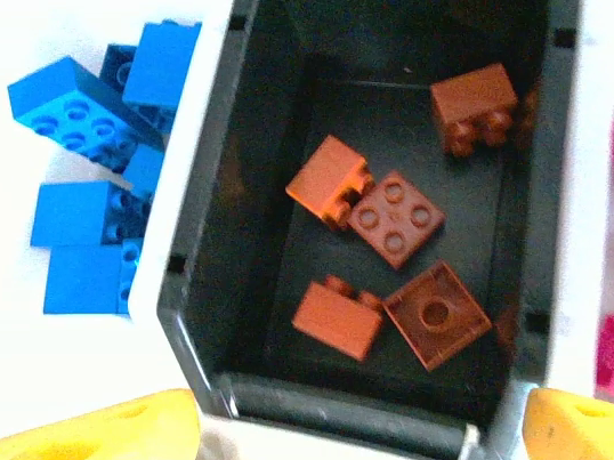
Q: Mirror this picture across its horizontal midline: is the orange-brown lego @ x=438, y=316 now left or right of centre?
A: Right
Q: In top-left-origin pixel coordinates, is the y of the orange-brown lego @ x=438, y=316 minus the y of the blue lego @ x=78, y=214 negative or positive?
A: Positive
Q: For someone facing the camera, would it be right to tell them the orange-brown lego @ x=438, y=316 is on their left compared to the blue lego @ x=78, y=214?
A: Yes
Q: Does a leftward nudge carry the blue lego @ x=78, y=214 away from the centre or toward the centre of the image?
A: Away from the centre
